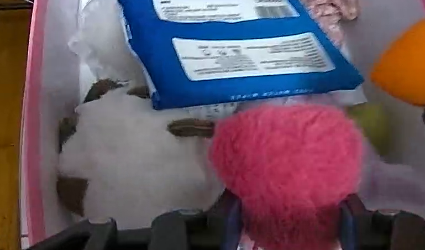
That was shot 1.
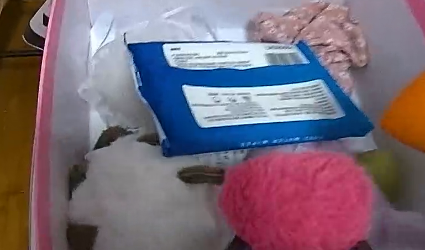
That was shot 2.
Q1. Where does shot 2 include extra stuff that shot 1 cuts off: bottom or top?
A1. Top

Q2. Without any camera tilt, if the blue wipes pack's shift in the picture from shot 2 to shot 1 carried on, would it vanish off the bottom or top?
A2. Top

